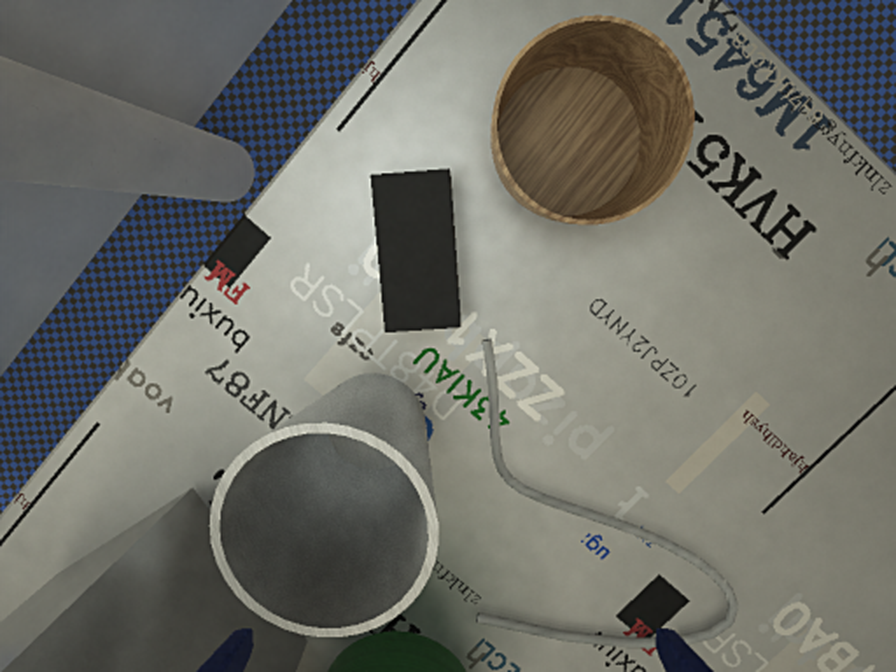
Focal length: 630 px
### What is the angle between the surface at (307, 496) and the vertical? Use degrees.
~6 deg

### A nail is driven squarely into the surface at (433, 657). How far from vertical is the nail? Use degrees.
~82 deg

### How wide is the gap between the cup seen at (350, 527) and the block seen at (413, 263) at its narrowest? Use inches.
~0.8 inches

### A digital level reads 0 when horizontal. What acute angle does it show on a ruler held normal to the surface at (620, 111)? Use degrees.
~90 deg

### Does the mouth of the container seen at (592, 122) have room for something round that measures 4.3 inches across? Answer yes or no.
No

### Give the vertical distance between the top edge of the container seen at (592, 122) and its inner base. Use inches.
~2.1 inches

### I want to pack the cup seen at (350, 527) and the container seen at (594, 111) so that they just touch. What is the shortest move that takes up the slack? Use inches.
~3.4 inches

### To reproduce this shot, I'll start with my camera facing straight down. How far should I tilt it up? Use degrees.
~10 deg

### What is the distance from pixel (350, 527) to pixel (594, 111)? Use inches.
~7.7 inches

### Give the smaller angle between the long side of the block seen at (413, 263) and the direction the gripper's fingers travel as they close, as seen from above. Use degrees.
~86 deg

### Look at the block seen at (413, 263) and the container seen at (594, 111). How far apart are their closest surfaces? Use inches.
~0.7 inches

